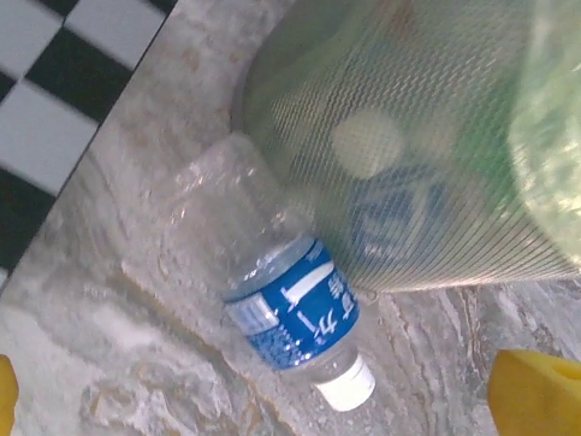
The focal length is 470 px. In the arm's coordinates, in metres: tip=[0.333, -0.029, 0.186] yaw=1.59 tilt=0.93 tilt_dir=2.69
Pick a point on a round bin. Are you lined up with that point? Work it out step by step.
Round bin: pixel (418, 153)
Spot straight below the gripper: (69, 375)
Offset right in the picture ≈ 0.098 m
Offset up in the picture ≈ 0.085 m
Picture right, in the arm's axes = (cos(yaw), sin(yaw)) = (cos(1.59), sin(1.59)) = (-0.019, 1.000)
Picture up, in the arm's axes = (-sin(yaw), cos(yaw)) = (-1.000, -0.019)
Move = offset right · picture right + offset up · picture up = 0.098 · (-0.019, 1.000) + 0.085 · (-1.000, -0.019) = (-0.087, 0.096) m
Target = tip + move = (0.333, -0.029) + (-0.087, 0.096) = (0.246, 0.067) m
Distance to move = √((-0.087)² + 0.096²) = 0.130 m
Lined up (within 0.02 m)? 0.130 ≥ 0.02, so no
